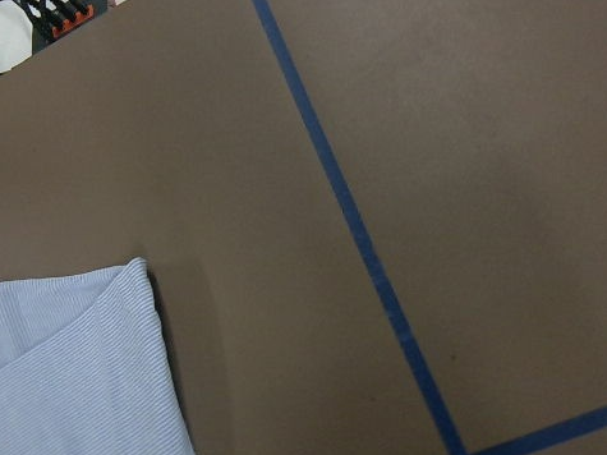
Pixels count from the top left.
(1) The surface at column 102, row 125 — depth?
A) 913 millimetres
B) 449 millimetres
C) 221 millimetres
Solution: B
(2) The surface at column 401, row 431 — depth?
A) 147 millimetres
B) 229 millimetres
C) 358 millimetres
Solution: C
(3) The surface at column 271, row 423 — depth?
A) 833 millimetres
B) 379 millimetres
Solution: B
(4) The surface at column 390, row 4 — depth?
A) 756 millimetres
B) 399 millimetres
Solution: B
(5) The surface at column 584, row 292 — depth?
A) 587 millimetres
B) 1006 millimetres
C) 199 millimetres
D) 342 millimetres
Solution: D
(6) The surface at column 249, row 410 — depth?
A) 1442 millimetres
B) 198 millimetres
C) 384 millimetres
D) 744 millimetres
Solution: C
